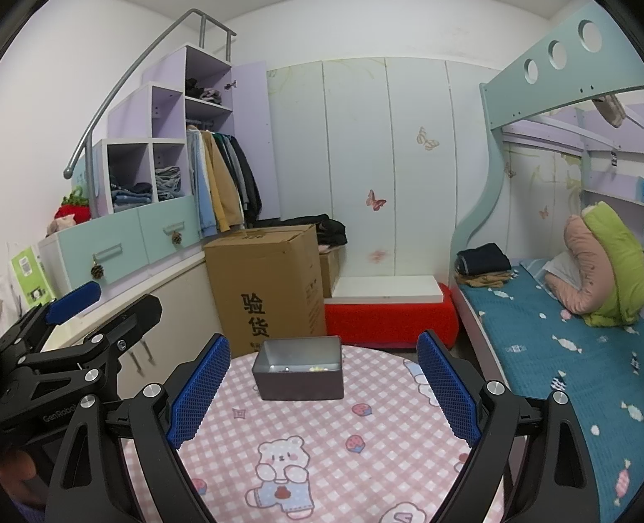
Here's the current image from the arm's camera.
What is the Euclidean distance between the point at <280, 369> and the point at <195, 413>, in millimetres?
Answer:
423 millimeters.
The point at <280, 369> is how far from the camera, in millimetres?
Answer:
465 millimeters.
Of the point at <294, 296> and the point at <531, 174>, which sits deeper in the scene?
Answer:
The point at <531, 174>.
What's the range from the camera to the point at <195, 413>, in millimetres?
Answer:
73 millimeters.
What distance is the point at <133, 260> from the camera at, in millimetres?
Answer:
815 millimeters.
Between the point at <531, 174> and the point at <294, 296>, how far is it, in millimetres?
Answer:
1703 millimeters.
